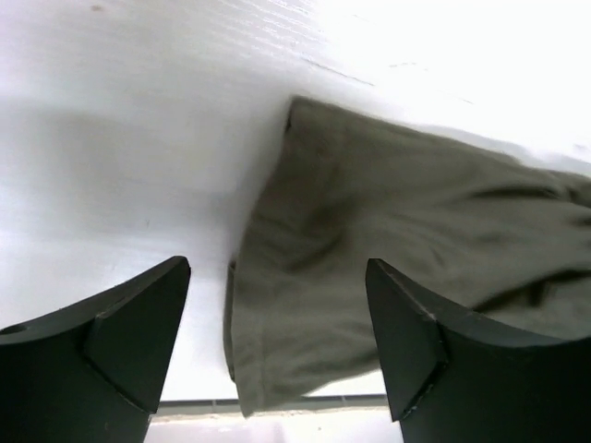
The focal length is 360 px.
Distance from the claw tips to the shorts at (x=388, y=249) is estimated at 75 mm.
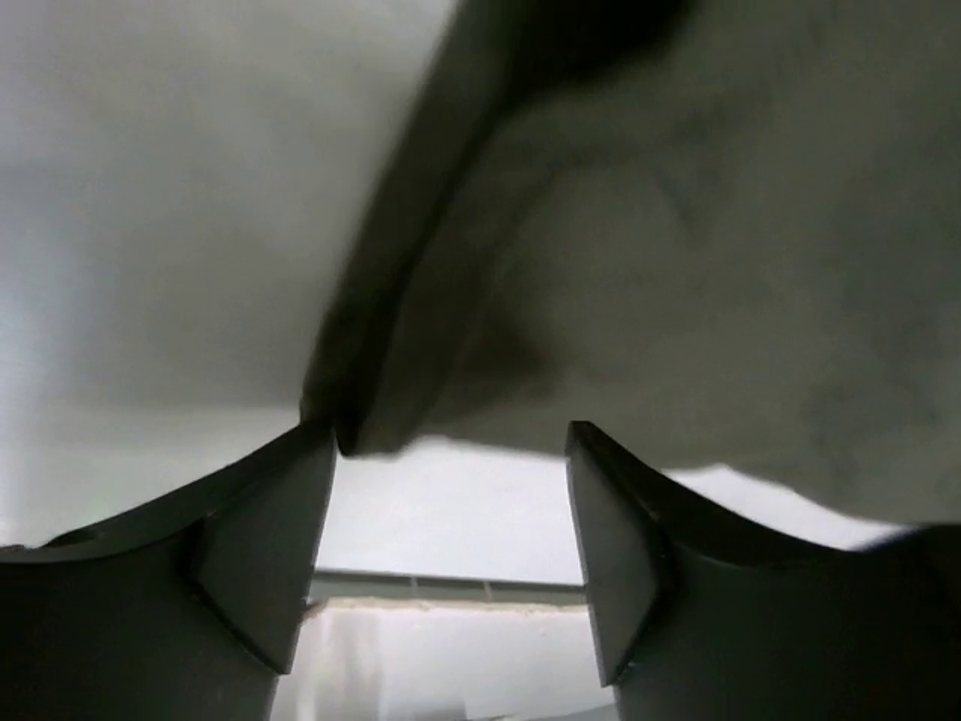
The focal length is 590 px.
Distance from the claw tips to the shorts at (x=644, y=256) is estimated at 63 mm.
